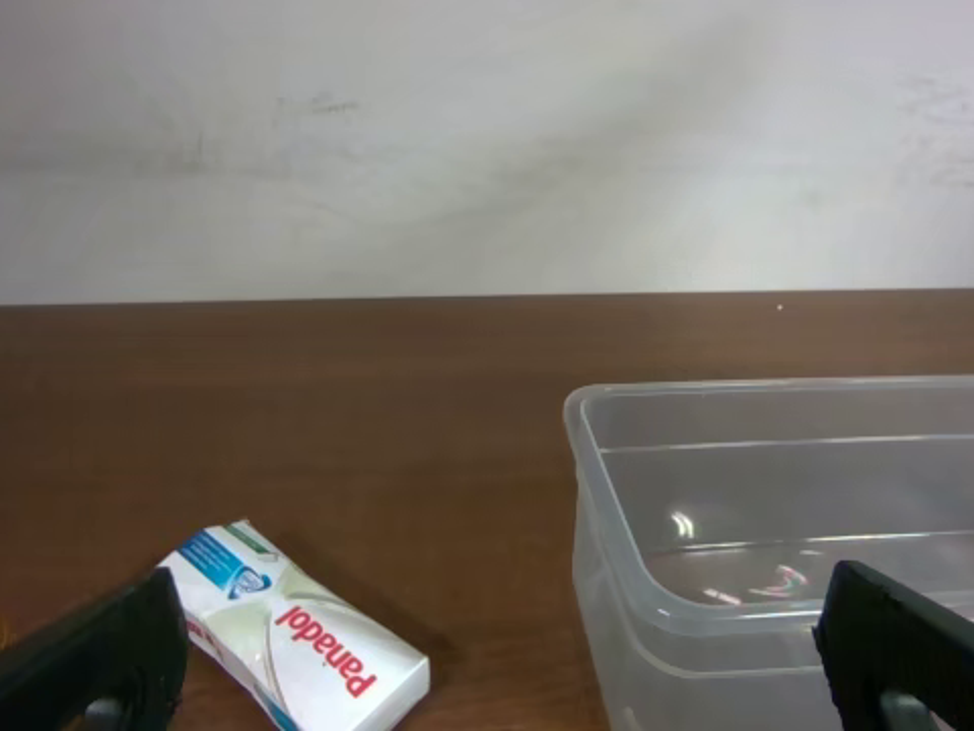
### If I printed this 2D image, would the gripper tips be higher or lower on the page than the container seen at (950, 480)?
In the 2D image, the gripper tips appear lower than the container seen at (950, 480).

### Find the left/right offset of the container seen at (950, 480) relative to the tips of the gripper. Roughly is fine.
My estimate is 23 cm to the right.

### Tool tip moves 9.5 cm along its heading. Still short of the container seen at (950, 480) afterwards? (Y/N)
Y

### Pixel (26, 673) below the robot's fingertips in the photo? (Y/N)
Y.

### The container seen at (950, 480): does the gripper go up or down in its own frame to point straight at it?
It's down in the gripper's frame.

